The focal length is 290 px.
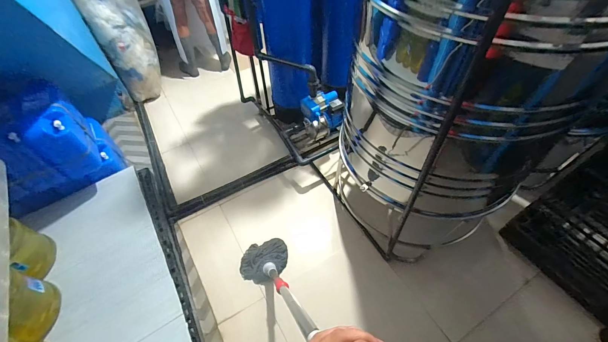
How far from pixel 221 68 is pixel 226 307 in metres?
1.909

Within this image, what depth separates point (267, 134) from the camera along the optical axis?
202.8 centimetres

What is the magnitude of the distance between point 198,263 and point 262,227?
369 millimetres

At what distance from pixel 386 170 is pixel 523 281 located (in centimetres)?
102.1

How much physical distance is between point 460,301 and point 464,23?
4.050 feet

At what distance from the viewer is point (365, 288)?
4.649 ft

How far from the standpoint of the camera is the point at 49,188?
1347 mm

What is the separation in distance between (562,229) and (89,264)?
234.1 cm

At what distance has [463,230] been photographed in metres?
1.358

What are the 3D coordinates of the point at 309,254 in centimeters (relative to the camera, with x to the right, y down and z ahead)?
(2.7, 43.7, 151.5)

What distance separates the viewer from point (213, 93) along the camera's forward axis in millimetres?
2357

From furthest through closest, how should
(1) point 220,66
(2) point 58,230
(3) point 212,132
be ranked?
(1) point 220,66, (3) point 212,132, (2) point 58,230

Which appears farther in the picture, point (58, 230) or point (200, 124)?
point (200, 124)

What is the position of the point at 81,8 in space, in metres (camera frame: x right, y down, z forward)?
(-1.301, -0.953, 1.698)

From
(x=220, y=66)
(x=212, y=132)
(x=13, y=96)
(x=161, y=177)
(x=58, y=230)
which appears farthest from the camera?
(x=220, y=66)

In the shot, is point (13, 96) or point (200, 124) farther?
point (200, 124)

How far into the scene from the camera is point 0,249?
787 millimetres

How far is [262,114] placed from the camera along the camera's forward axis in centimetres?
203.6

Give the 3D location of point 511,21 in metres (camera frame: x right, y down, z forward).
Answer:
(0.487, -0.351, 0.680)

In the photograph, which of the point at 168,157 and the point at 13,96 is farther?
the point at 168,157

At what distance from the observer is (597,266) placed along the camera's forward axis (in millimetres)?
1468

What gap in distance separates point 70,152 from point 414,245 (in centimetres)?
165.1

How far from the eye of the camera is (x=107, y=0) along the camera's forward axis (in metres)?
1.771
